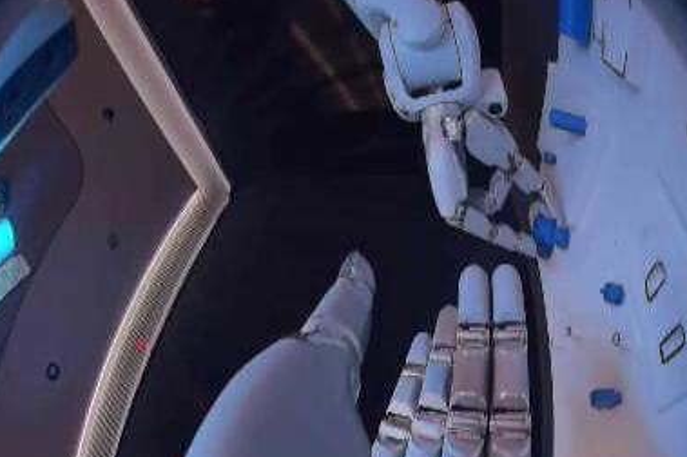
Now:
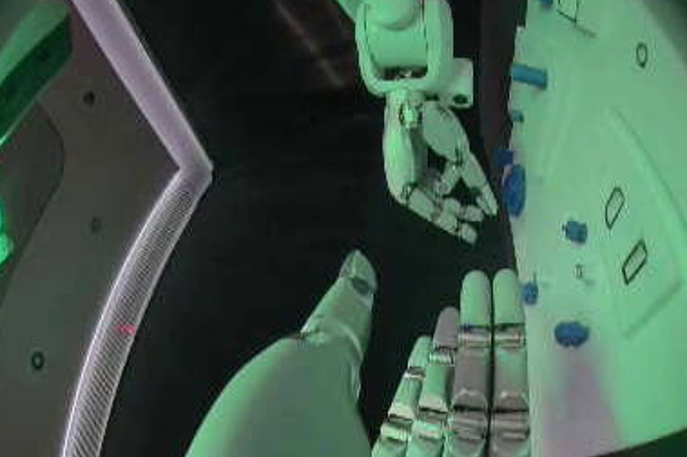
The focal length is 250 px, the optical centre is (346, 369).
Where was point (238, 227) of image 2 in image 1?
[255, 249]
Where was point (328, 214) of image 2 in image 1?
[347, 240]
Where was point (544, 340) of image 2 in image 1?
[577, 398]
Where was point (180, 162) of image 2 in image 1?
[197, 181]
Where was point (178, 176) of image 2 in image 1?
[196, 195]
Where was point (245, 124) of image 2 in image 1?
[263, 145]
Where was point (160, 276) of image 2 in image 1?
[176, 294]
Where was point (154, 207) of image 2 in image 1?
[172, 225]
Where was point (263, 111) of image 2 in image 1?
[281, 133]
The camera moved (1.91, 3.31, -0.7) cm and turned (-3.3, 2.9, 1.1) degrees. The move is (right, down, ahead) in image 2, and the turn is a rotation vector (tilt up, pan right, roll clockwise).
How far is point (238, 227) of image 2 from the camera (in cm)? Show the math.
Same point in image 1: (255, 249)
Lens distortion: too large to triangulate
Estimated depth: about 116.3 cm
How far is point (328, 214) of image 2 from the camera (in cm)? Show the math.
Same point in image 1: (347, 240)
Lens distortion: too large to triangulate
Estimated depth: about 101.0 cm
